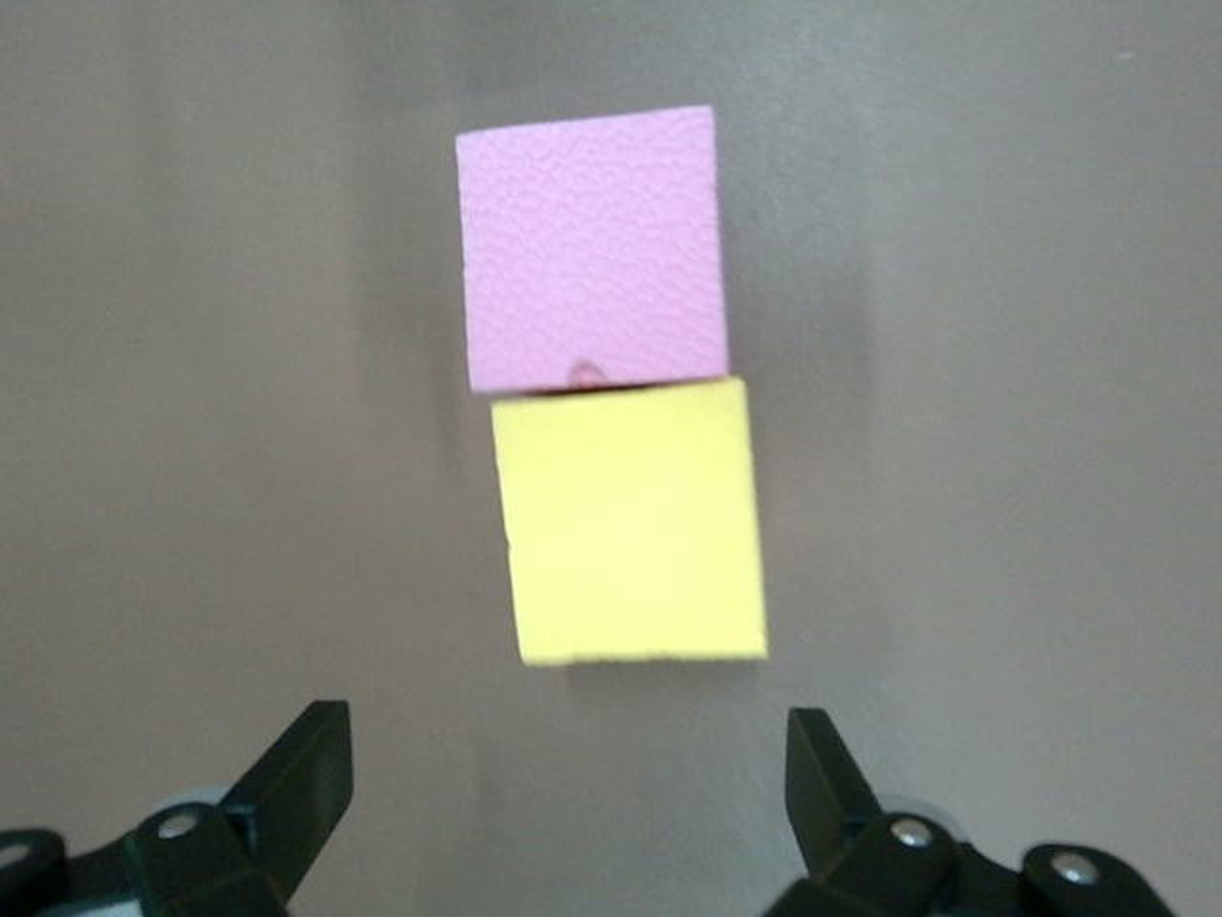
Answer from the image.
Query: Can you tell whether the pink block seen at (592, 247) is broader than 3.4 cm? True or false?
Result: true
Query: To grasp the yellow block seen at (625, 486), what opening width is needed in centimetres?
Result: about 5.9 cm
